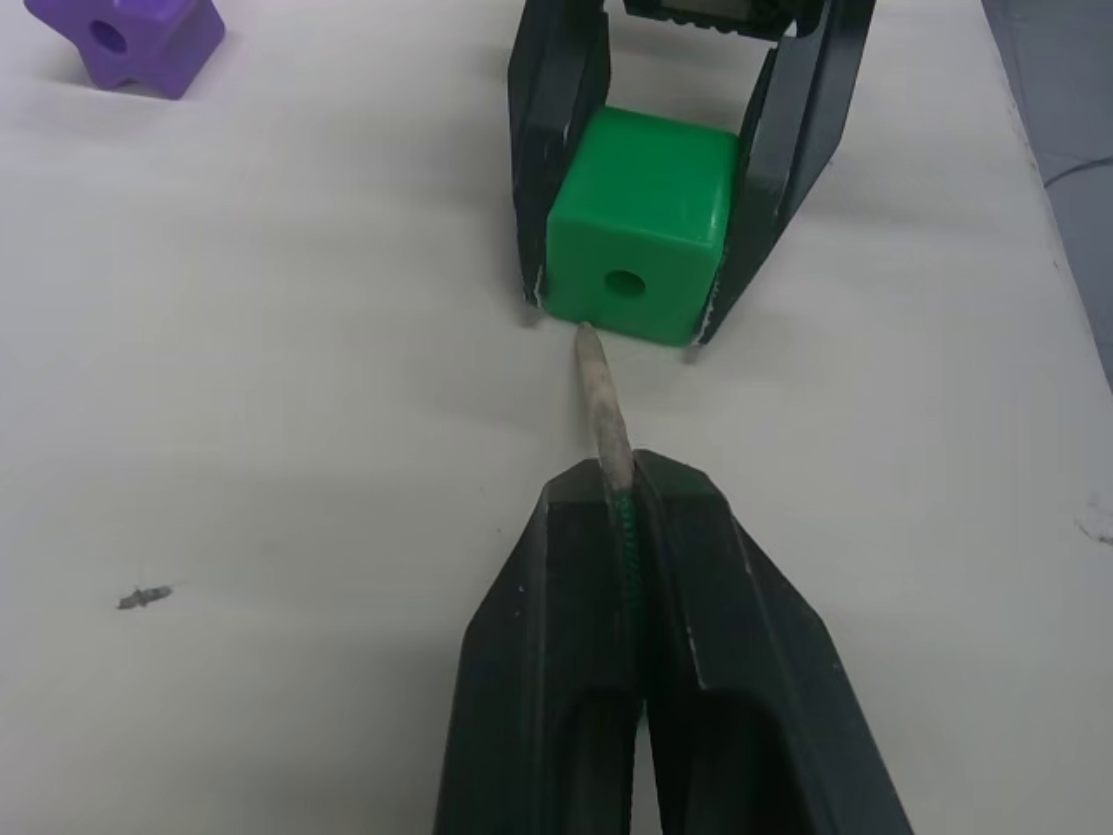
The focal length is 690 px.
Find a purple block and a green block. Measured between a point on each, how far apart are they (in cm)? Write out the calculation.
Purple block: at (157, 44), depth ~ 15.8 cm
Green block: at (639, 213), depth ~ 11.6 cm
Difference across the image ~ 11.9 cm
Depth difference = 15.8 - 11.6 = 4.2 cm
Straight-line distance = sqrt(difference across the image**2 + depth difference**2) = sqrt(11.9**2 + 4.2**2) = 12.6 cm
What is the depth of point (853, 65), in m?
0.116
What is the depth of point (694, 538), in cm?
7.0
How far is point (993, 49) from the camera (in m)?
0.198
